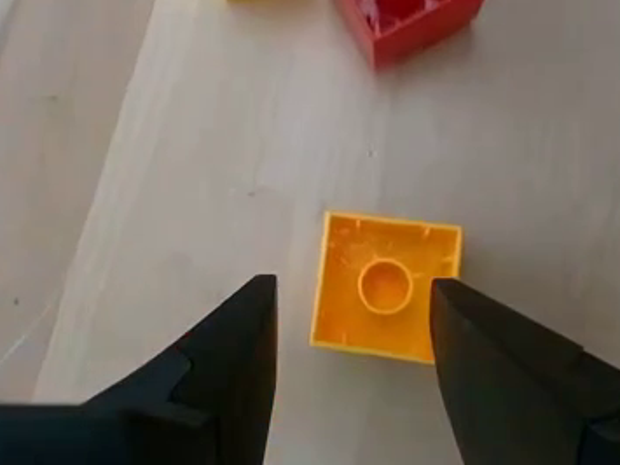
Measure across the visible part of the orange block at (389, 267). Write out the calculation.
Physical span ≈ 3.2 cm
Opposite edges: (378, 355), (395, 220)
Span in pixels = √((395 - 378)² + (355 - 220)²) = 136 px
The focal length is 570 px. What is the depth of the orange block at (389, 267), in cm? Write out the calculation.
Depth = focal length × physical span / span in pixels = 570 × 3.2 / 136 = 13.4 cm
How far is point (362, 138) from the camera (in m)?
0.159
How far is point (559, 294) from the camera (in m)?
0.145
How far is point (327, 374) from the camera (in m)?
0.152
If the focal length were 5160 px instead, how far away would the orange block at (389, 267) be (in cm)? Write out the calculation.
Depth = focal length × physical span / span in pixels = 5160 × 3.2 / 136 = 121.4 cm
